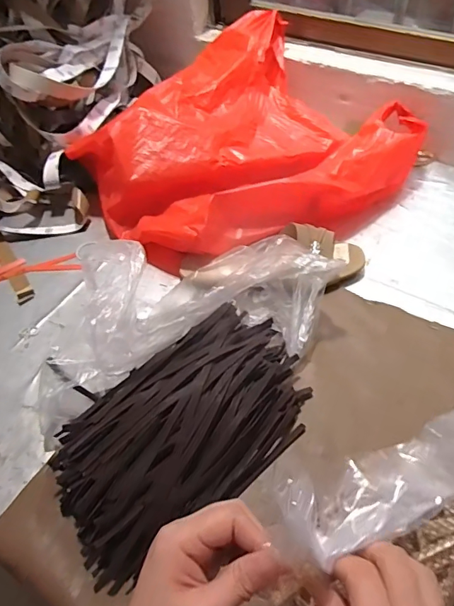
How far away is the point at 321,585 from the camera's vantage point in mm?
290

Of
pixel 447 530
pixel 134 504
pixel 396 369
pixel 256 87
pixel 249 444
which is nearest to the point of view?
pixel 447 530

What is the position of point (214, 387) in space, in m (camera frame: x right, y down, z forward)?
(-0.012, 0.084, 0.453)

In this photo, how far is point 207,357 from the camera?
473 millimetres

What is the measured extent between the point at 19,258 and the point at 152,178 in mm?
225

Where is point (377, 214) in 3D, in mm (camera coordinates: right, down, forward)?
(226, -134, 692)

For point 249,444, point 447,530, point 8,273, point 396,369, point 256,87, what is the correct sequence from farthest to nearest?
point 256,87 → point 8,273 → point 396,369 → point 249,444 → point 447,530

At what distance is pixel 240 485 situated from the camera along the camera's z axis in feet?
1.434

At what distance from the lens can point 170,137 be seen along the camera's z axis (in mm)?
654

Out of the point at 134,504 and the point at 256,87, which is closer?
the point at 134,504

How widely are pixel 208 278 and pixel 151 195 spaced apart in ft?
0.671

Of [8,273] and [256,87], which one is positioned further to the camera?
[256,87]

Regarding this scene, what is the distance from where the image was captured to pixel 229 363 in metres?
0.471

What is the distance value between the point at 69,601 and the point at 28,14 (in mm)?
838

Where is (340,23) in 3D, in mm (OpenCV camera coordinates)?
(190, -466, 770)

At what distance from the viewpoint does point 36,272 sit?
64.8 centimetres

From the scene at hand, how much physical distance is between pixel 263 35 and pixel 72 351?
0.586 m

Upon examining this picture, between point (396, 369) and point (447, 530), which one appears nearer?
point (447, 530)

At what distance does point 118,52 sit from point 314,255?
54.7cm

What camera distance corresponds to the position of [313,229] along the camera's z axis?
0.608m

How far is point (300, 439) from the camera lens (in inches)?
18.46

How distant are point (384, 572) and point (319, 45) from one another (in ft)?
2.666

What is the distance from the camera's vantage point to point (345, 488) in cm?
31.0
